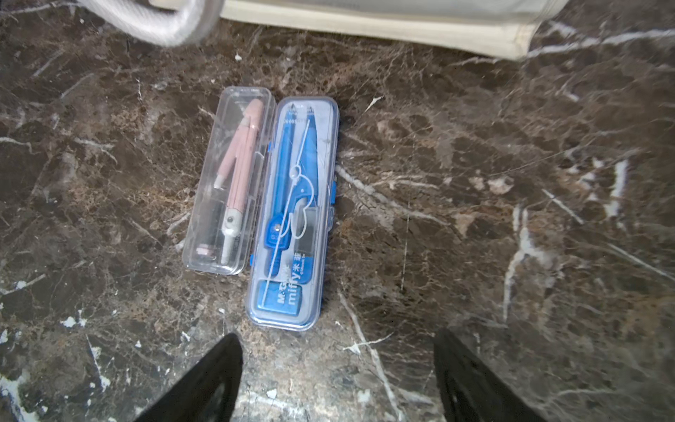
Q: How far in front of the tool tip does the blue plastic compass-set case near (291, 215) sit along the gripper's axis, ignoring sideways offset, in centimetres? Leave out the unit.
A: 8.2
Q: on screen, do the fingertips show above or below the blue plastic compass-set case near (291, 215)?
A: below
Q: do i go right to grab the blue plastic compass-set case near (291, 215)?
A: no
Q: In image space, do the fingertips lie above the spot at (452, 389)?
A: yes
